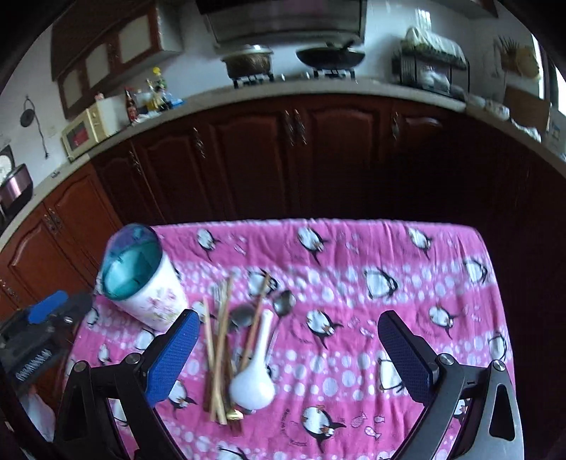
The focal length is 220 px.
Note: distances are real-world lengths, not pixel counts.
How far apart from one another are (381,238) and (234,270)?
0.841ft

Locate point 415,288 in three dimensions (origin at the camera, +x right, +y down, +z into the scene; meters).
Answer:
(0.208, 0.059, 0.301)

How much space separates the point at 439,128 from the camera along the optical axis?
0.67 meters

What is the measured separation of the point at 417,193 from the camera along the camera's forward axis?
91.8 cm

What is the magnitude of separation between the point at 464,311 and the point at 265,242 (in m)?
0.36

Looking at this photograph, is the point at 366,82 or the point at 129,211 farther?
the point at 129,211

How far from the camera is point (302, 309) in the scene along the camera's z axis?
318 millimetres

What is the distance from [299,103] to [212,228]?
63.9 centimetres

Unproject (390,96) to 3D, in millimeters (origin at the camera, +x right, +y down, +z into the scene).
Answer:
(411, -606, 619)

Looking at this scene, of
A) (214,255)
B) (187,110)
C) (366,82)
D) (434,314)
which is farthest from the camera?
(187,110)

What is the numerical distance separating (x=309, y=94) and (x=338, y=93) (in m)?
0.11

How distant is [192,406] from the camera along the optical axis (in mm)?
219

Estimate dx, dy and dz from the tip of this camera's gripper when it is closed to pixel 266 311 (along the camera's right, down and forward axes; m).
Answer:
(-0.028, 0.053, 0.184)

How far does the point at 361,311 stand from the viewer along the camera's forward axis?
302 millimetres

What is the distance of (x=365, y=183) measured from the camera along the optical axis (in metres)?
0.93

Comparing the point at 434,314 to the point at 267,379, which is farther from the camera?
the point at 434,314

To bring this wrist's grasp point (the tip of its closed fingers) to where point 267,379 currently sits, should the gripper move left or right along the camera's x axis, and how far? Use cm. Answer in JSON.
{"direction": "left", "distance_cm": 2.3}

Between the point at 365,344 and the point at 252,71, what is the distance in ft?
3.60

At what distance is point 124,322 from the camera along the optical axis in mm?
318

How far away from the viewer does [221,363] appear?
0.849 ft

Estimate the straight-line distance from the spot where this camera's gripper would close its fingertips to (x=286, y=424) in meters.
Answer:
0.18

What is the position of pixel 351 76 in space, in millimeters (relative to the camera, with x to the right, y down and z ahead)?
(330, -874, 796)

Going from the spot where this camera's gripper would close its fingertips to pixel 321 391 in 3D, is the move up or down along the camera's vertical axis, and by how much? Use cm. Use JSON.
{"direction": "down", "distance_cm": 13.5}

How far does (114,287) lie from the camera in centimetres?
25.8

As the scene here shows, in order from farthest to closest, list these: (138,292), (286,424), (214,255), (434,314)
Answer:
1. (214,255)
2. (434,314)
3. (138,292)
4. (286,424)

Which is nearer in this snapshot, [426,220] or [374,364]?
[374,364]

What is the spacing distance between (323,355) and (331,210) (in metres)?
0.88
